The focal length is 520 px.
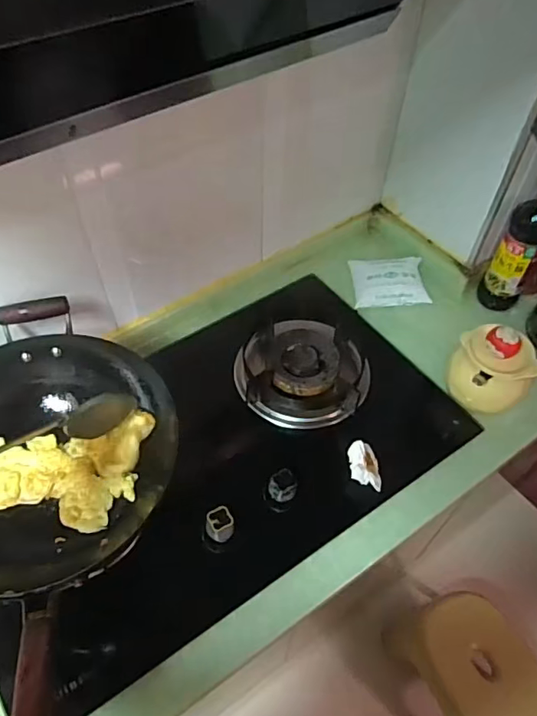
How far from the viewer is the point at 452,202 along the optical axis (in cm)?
97.5

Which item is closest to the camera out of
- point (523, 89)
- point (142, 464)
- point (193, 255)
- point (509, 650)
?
point (142, 464)

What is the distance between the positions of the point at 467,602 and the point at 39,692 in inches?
40.59

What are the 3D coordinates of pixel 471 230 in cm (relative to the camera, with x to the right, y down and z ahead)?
(36.1, -22.1, 96.7)

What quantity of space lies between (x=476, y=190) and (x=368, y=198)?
0.758ft

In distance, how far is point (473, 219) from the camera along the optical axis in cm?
95.4

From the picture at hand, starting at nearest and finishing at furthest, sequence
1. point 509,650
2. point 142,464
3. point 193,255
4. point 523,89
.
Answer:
point 142,464, point 523,89, point 193,255, point 509,650

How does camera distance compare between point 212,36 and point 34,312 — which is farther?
point 212,36

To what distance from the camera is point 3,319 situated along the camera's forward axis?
70.6cm

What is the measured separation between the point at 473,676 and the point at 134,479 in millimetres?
990

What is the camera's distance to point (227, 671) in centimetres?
60.1

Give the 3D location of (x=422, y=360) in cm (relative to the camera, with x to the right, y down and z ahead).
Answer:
(29.5, 1.1, 101.3)

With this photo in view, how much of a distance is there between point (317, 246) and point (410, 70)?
0.328 m

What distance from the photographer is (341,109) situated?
91.7 centimetres

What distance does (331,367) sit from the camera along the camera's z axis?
850mm

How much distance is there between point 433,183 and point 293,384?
470 mm

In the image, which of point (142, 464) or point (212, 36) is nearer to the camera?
point (142, 464)

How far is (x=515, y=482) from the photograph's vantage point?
1598 mm

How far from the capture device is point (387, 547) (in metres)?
0.722

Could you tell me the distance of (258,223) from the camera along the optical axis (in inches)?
36.77

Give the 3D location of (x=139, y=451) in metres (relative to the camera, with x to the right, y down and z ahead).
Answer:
(-0.168, 0.124, 0.657)

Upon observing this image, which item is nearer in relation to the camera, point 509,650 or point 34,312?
point 34,312

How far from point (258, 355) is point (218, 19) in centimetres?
59.6
